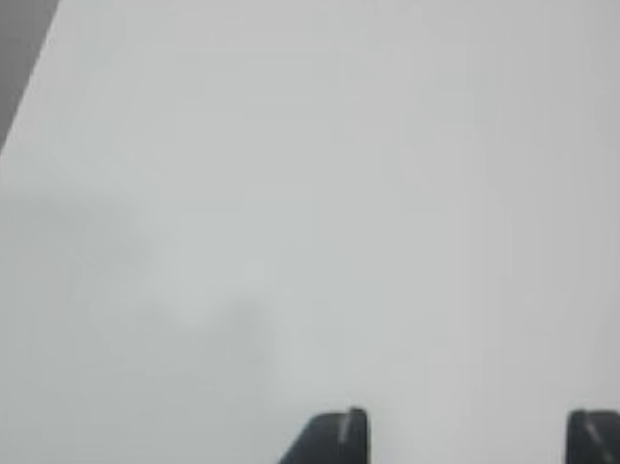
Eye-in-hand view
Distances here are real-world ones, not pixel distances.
What is the distance between pixel (572, 150) and pixel (427, 454), measured point to point?
=> about 5.6 inches
What is the distance between pixel (606, 273) and pixel (226, 340), measured point to point?
=> about 5.6 inches
What is the distance between pixel (275, 199) and pixel (49, 462), measured point to point?
=> about 5.0 inches
Estimate the distance from the camera to pixel (49, 462).
=> about 14.5 inches
